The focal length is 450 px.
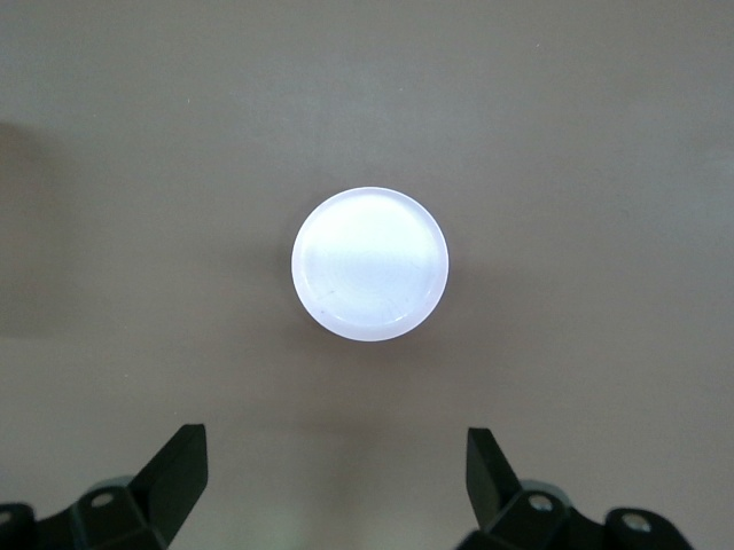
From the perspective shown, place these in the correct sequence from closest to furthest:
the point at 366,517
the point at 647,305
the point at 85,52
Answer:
the point at 85,52
the point at 647,305
the point at 366,517

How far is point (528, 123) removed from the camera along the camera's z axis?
509 millimetres

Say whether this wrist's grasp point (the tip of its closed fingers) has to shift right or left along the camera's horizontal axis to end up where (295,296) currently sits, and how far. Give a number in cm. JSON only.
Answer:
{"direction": "left", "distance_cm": 8.1}

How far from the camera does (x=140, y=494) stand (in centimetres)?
11.3

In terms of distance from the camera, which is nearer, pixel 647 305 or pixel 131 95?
pixel 131 95

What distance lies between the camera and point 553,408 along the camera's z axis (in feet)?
1.907

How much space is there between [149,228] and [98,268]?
0.274 ft

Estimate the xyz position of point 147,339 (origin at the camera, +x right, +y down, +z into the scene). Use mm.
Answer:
(-280, 79, 555)

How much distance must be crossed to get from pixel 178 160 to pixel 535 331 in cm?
47.9

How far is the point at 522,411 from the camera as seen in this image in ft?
1.907

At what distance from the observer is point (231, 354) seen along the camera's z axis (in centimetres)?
56.1

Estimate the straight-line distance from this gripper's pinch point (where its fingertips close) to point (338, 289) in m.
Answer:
0.377

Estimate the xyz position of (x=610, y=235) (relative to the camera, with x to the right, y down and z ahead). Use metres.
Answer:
(0.293, -0.050, 0.537)

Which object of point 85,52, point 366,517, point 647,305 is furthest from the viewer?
point 366,517

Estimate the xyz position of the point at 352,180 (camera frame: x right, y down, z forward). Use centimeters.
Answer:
(-2.0, -11.3, 51.9)

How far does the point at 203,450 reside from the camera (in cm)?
15.5

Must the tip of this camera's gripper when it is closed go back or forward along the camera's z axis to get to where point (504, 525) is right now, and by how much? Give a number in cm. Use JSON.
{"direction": "back", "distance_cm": 6.6}

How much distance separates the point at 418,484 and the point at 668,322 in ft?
1.273

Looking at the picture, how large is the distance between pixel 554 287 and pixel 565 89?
23.1cm

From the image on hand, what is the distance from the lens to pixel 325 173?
517 mm

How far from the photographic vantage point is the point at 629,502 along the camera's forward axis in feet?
2.007

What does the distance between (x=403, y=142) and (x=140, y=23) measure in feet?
1.037

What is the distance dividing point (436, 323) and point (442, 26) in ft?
1.123

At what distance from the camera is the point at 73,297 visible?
54.3 cm

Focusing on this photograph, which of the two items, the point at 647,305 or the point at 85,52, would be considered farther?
the point at 647,305

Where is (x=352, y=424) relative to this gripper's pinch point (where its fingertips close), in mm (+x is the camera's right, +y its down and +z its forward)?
(-12, 134, 419)

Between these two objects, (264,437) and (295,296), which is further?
(264,437)
